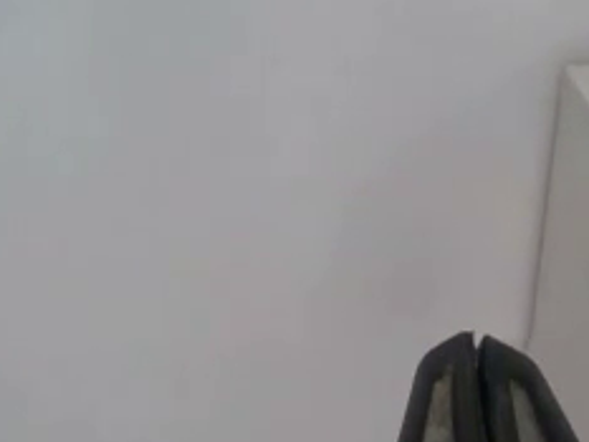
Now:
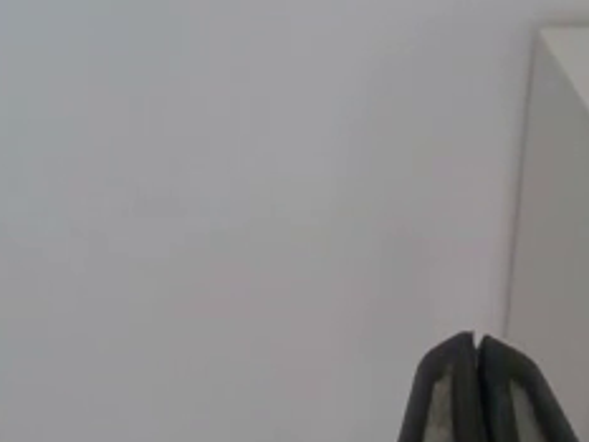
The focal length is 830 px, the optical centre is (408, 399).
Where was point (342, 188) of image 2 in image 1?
[339, 243]
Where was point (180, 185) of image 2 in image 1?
[155, 241]
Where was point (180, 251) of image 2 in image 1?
[156, 312]
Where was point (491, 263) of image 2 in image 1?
[506, 323]
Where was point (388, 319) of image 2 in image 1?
[390, 383]
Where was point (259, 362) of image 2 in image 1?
[246, 429]
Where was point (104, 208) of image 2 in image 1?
[69, 267]
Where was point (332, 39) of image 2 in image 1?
[327, 79]
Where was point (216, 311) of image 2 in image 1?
[197, 376]
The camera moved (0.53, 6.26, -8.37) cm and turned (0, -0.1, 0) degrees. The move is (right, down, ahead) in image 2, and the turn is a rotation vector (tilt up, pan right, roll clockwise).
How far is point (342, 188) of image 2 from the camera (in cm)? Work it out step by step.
Same point in image 1: (339, 243)
Lens distortion: small
With the camera's turn undone = (339, 243) rotated by (0, 0.1, 0) degrees = (340, 243)
Shift in y = 243 - 188 = 55 px
Pixels from centre = 243 - 399 = -156 px
Depth = (focal length * move down - pixels from centre * move ahead) / shift = (830 * 6.26 - (-156) * (-8.37)) / 55 = (5195.8 - 1305.72) / 55 = 3890.08 / 55 = 70.7 cm
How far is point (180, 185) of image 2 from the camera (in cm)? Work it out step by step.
Same point in image 1: (155, 241)
Lens distortion: small
With the camera's turn undone = (155, 241) rotated by (0, 0.1, 0) degrees = (157, 241)
Shift in y = 241 - 185 = 56 px
Pixels from centre = 241 - 399 = -158 px
Depth = (focal length * move down - pixels from centre * move ahead) / shift = (830 * 6.26 - (-158) * (-8.37)) / 56 = (5195.8 - 1322.46) / 56 = 3873.34 / 56 = 69.2 cm
